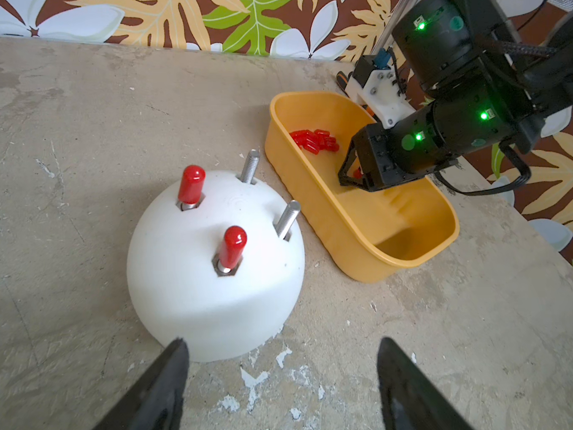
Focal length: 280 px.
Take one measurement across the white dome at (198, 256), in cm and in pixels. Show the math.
Real span ≈ 10.3 cm
Endpoints: (137, 223), (292, 306)
Span in pixels = sqrt((292 - 137)^2 + (306 - 223)^2) = 176 px
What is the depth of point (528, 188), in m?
0.577
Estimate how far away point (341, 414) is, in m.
0.226
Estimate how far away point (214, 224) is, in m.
0.151
